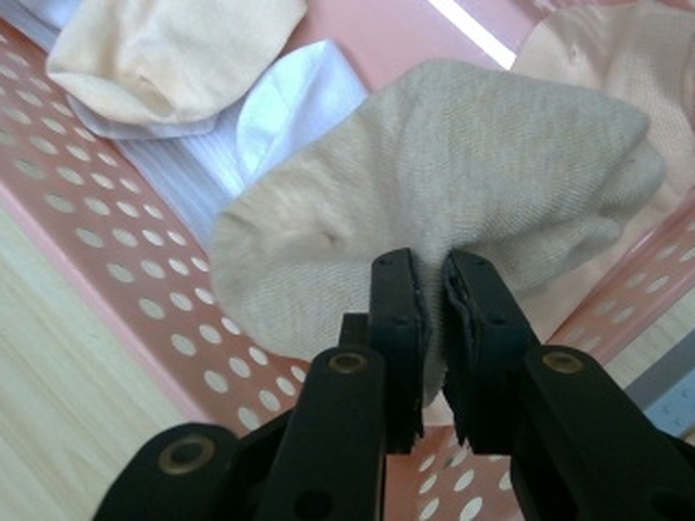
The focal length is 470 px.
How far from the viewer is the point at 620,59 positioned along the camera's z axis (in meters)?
0.170

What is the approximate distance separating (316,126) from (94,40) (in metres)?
0.096

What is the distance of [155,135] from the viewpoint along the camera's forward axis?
20.7 centimetres

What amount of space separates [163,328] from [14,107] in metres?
0.103

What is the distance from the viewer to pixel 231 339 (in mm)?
171

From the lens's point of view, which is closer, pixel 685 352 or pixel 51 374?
pixel 685 352

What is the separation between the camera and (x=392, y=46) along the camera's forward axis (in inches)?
7.89

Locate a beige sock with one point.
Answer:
(448, 185)

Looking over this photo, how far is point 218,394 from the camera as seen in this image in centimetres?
14.5

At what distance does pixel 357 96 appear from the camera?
0.194 meters

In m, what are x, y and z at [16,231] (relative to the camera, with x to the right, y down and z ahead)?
(-0.158, -0.014, 0.238)

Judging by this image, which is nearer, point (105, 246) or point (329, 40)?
point (105, 246)

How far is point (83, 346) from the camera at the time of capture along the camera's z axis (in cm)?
23.3

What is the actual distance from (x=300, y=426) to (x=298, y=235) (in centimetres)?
10.2

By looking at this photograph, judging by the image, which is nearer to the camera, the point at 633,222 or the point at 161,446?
the point at 161,446

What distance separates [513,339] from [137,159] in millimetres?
192

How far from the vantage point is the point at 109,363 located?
0.231 m

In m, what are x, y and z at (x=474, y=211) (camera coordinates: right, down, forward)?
(0.028, -0.011, 0.100)
